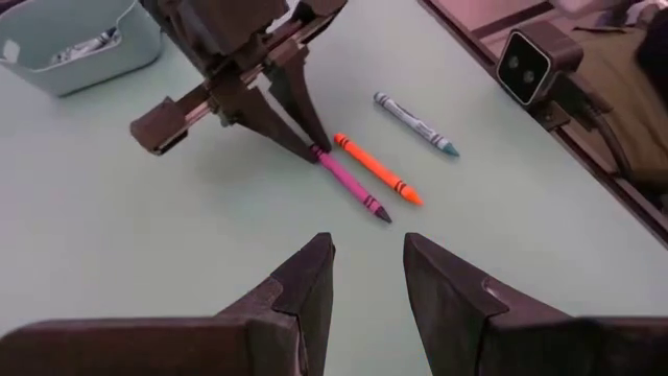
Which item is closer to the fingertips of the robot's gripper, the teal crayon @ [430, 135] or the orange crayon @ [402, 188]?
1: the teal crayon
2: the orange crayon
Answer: 2
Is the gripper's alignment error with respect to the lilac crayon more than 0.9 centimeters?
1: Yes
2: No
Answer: 1
